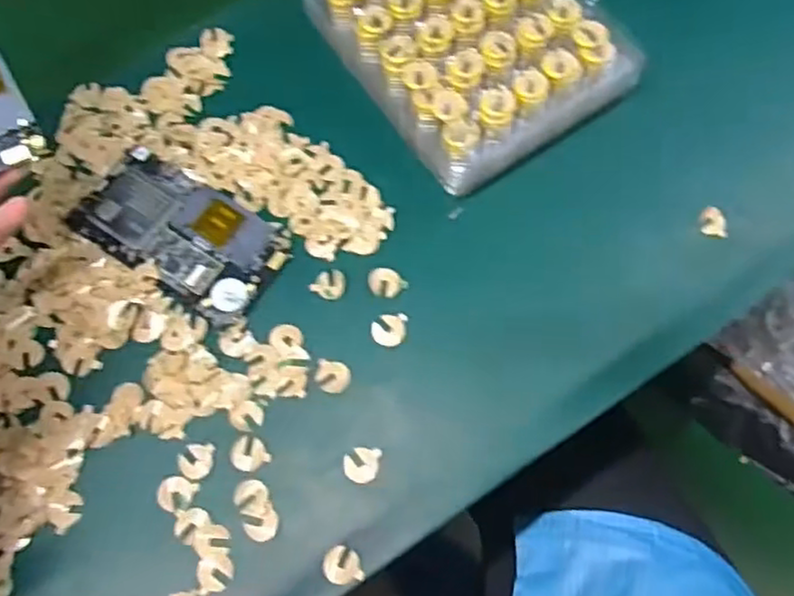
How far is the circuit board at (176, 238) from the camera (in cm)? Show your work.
Opposite edges: (103, 182), (263, 288)
Physical size ≈ 11.5 cm
Size in pixels = √((263 - 103)² + (288 - 182)²) = 192 px
Focal length ≈ 700 px
Depth = focal length · physical size / size in pixels = 700 · 11.5 / 192 = 41.9 cm
